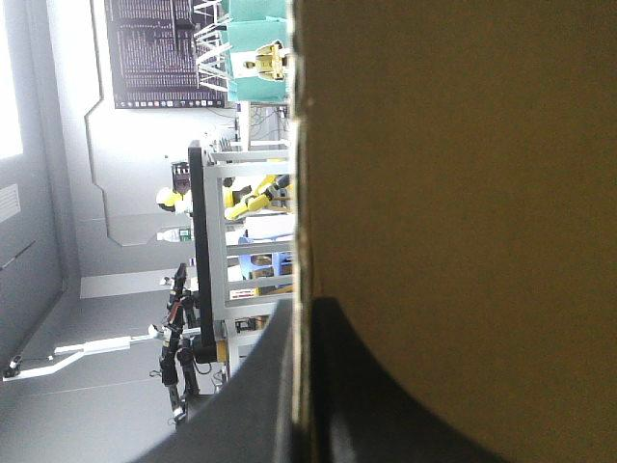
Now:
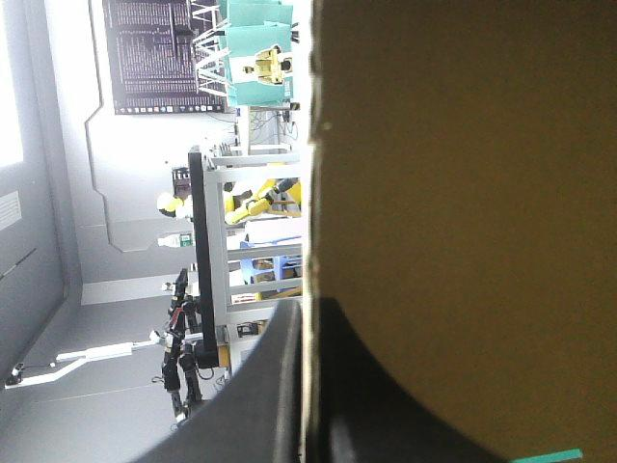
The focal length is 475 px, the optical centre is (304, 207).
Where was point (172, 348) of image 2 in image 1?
[170, 343]
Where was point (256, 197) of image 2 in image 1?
[256, 192]
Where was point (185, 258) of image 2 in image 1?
[184, 252]
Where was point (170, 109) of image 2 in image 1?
[170, 103]
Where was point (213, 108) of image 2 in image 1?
[213, 103]
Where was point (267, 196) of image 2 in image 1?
[266, 192]
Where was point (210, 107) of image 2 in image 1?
[211, 102]
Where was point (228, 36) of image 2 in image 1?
[229, 30]
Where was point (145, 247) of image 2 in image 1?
[144, 241]
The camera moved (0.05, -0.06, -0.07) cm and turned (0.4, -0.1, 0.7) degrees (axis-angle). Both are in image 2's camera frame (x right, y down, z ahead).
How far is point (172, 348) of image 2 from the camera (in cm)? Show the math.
Same point in image 1: (170, 343)
Lens distortion: small
With the camera's turn undone = (170, 343) rotated by (-0.4, 0.1, -0.7) degrees = (172, 348)
Disparity in x = 172 - 172 = 0 px, too small to triangulate
Depth ~ 199.2 cm
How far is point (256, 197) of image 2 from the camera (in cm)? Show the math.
Same point in image 1: (256, 192)
Lens distortion: small
With the camera's turn undone = (256, 192) rotated by (-0.4, 0.1, -0.7) degrees = (257, 196)
Disparity in x = 257 - 256 = 1 px, too small to triangulate
Depth ~ 352.4 cm
